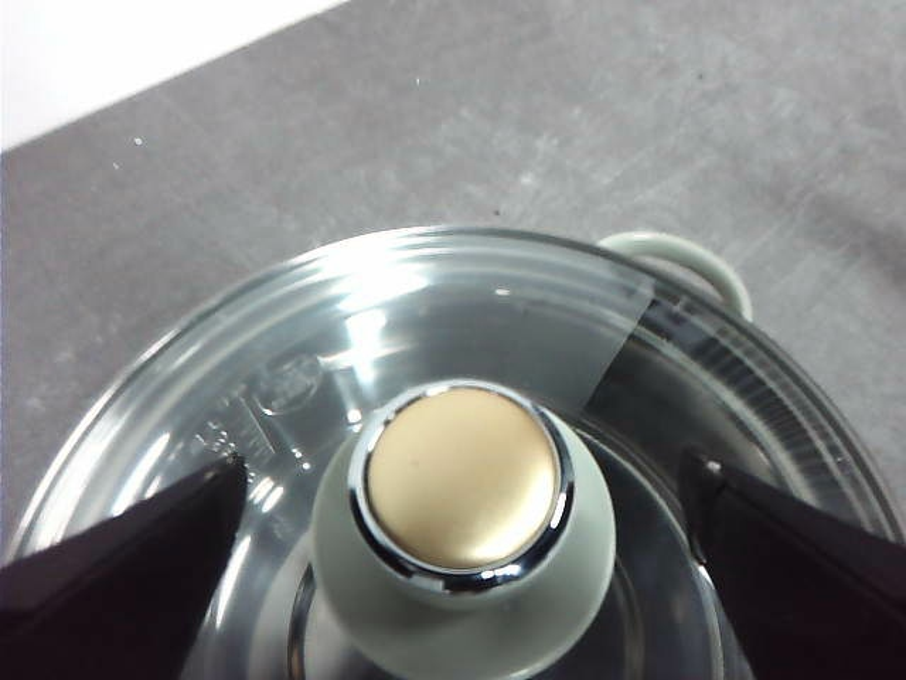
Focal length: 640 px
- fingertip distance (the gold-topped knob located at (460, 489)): 0.5 centimetres
